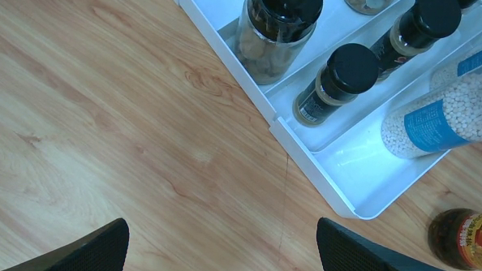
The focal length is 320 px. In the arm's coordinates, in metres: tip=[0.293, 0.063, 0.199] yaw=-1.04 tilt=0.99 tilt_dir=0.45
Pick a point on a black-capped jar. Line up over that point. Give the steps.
Black-capped jar: at (433, 19)
Going straight down, the gripper lands at: (205, 224)
Offset right in the picture ~ 0.181 m
Offset up in the picture ~ 0.165 m
Picture right, in the arm's axes = (cos(yaw), sin(yaw)) = (cos(-1.04), sin(-1.04)) = (0.506, -0.862)
Picture up, in the arm's axes = (-sin(yaw), cos(yaw)) = (0.862, 0.506)
Move = offset right * picture right + offset up * picture up = 0.181 * (0.506, -0.862) + 0.165 * (0.862, 0.506) = (0.234, -0.073) m
Target = tip + move = (0.293, 0.063) + (0.234, -0.073) = (0.527, -0.010) m
Distance to move = sqrt(0.234**2 + (-0.073)**2) = 0.245 m
Lined up to begin with (within 0.02 m)? 0.245 >= 0.02, so no
